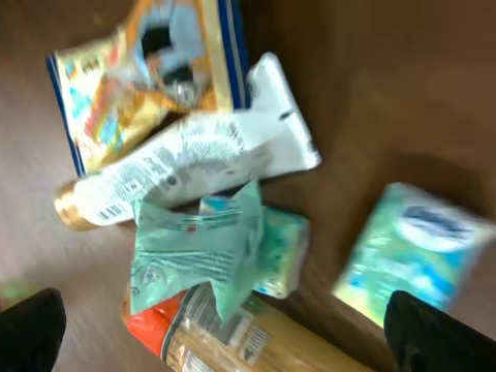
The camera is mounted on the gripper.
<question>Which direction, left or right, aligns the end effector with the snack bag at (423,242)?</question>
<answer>Right, I think.</answer>
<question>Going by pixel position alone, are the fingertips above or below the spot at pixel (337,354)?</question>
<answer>The fingertips appear above the spot at pixel (337,354) in the photo.</answer>
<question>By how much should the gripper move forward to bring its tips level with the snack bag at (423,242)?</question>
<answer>Roughly 0.067 meters.</answer>
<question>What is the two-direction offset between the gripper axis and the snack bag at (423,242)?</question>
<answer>It's 0.099 meters right and 0.023 meters down.</answer>
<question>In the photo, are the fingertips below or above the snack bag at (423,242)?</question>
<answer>In the photo, the fingertips are below the snack bag at (423,242).</answer>
